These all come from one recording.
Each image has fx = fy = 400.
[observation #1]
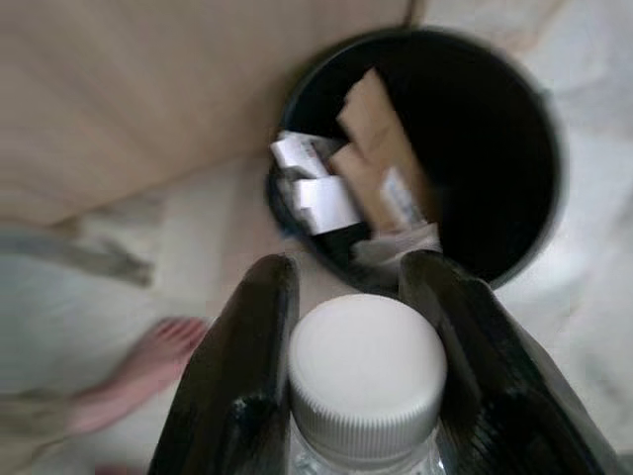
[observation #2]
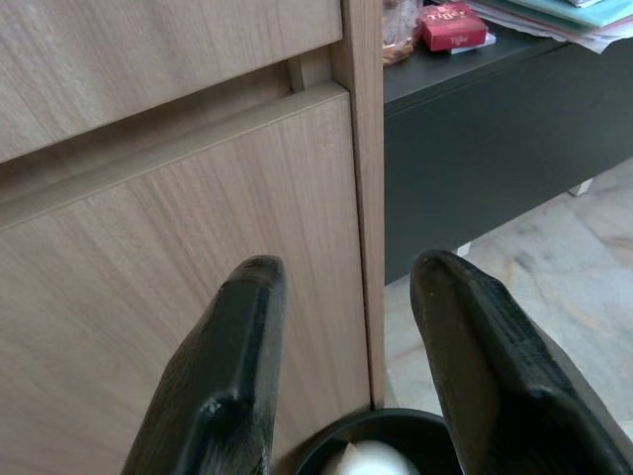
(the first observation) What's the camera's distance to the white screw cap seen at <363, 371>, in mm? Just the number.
67
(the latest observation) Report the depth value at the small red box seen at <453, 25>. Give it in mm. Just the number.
496
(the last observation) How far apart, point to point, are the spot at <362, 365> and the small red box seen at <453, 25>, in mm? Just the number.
423
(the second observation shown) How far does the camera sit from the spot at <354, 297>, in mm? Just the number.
325
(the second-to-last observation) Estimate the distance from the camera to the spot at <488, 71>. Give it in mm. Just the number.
446
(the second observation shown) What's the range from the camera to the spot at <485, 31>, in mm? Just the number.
488
